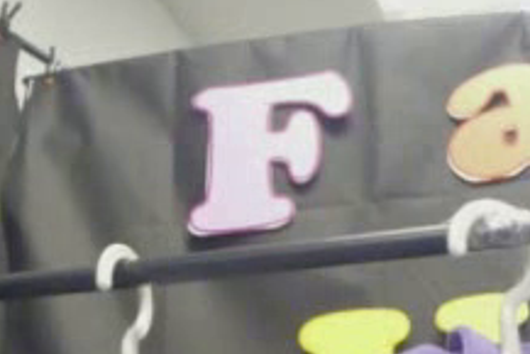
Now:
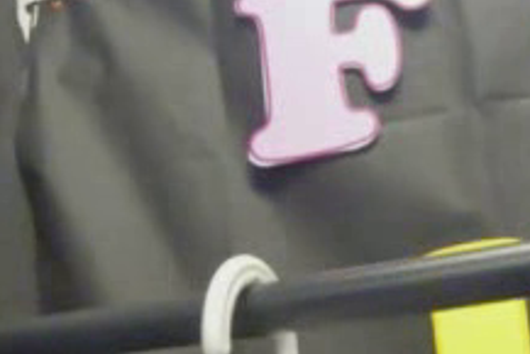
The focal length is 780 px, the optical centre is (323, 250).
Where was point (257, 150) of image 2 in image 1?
[195, 222]
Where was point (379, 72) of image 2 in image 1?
[301, 167]
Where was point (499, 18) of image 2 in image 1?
[405, 129]
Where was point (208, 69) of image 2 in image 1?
[165, 151]
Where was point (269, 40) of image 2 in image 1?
[216, 132]
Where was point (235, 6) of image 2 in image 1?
[193, 100]
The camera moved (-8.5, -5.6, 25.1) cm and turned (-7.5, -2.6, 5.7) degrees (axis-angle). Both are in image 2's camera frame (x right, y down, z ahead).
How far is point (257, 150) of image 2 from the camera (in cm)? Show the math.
In image 1: (195, 222)
Lens distortion: too large to triangulate
Estimated depth: about 109.0 cm
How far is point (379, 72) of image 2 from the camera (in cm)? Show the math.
In image 1: (301, 167)
Lens distortion: too large to triangulate
Estimated depth: about 108.0 cm
